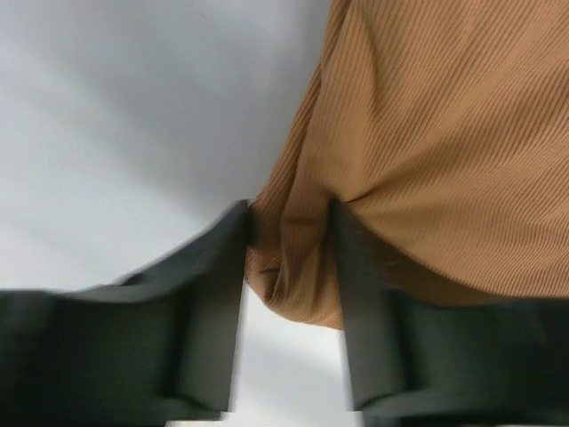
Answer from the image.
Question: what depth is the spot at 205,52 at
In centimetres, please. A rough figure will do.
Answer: roughly 17cm

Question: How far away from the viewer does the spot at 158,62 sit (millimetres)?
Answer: roughly 173mm

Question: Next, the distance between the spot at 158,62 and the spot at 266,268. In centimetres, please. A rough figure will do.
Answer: roughly 12cm

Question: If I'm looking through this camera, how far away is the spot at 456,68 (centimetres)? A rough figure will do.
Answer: roughly 13cm

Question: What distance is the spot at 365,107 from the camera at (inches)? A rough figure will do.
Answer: roughly 5in

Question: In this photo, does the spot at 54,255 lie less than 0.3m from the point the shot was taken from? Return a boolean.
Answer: true

